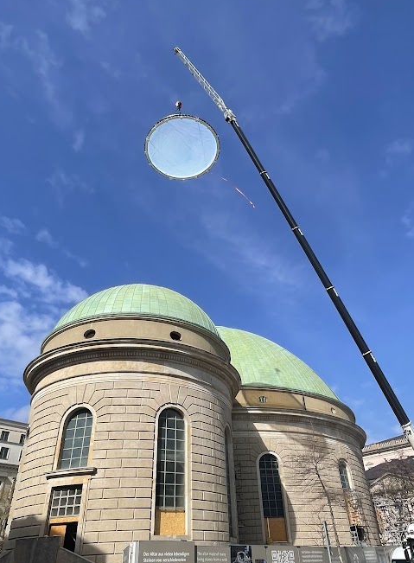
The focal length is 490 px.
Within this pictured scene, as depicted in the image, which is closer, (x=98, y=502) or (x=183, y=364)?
(x=98, y=502)

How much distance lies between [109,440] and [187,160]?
48.3 ft

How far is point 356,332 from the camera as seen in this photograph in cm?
2089

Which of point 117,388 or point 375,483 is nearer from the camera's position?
point 117,388

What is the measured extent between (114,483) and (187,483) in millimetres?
3524

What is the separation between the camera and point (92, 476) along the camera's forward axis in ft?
73.2

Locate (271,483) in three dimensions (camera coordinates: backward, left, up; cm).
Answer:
(-3285, -435, -1337)

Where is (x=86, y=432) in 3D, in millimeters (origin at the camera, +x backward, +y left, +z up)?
(-23870, 5675, -7177)

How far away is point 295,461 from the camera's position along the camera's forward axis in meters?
33.8

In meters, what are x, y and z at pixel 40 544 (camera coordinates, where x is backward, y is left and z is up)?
(-20.29, 6.60, -10.44)

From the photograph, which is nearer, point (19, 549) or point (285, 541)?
point (19, 549)

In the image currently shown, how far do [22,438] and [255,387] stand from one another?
41.7 meters

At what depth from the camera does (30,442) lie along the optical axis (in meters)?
25.5

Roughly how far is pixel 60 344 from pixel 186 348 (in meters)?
6.94

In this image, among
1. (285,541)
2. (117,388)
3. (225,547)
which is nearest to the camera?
(225,547)

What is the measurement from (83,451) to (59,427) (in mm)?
1823

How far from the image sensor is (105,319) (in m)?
26.3

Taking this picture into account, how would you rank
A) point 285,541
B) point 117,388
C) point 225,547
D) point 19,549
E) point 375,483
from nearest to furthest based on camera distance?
point 225,547 < point 19,549 < point 117,388 < point 285,541 < point 375,483

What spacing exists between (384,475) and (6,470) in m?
45.6

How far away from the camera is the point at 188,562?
38.0 feet

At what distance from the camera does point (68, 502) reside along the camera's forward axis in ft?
73.7

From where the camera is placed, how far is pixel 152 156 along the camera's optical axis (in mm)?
26029

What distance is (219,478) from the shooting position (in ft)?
82.4
